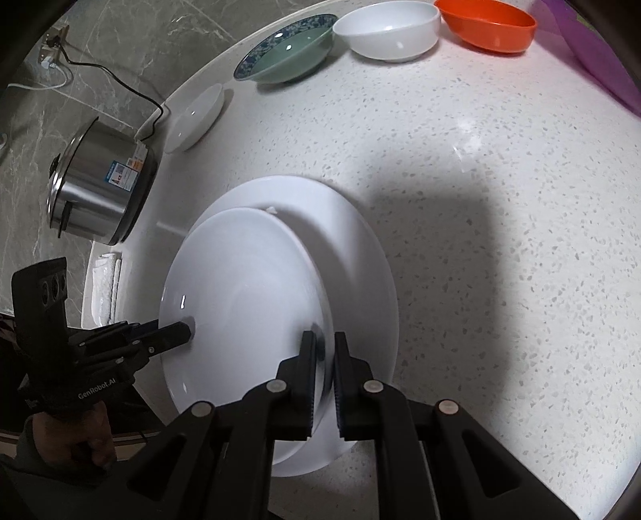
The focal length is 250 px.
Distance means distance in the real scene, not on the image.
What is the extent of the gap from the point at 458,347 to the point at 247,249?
145 mm

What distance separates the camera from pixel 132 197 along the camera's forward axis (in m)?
0.332

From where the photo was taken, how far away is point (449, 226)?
126 mm

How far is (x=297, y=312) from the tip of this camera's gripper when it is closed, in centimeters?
3.0

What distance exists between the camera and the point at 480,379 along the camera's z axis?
0.338 ft

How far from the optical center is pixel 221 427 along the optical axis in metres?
0.064

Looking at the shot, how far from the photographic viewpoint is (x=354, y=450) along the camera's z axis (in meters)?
0.122

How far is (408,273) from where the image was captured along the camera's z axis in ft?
0.440

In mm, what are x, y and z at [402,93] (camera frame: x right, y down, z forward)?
(66, -147, 152)

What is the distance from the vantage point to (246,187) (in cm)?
17.5

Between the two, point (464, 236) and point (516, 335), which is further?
point (464, 236)

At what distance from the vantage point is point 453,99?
131 millimetres

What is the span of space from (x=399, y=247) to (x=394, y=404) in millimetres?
93

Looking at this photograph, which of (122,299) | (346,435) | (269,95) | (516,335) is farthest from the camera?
(122,299)

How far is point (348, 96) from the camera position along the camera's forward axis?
17.7 centimetres

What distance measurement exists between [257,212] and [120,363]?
0.427 feet

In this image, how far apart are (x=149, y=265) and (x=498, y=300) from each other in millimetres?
409

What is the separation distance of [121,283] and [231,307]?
1.256 feet

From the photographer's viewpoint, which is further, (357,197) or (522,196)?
(357,197)

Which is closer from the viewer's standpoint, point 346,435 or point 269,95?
point 346,435

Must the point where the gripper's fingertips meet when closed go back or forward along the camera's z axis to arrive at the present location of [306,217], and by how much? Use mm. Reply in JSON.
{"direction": "forward", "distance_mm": 23}

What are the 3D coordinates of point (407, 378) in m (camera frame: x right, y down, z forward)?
(0.048, 0.057, 0.123)

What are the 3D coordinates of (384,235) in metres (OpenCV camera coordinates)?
(0.038, -0.024, 0.144)

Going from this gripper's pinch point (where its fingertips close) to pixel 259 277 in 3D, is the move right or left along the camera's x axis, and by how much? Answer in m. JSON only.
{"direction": "left", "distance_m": 0.044}

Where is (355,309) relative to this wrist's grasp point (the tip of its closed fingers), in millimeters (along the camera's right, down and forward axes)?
(17, -18, 2)

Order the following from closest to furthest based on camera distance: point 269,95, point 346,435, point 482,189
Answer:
point 346,435, point 482,189, point 269,95

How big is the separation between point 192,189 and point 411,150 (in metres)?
0.262
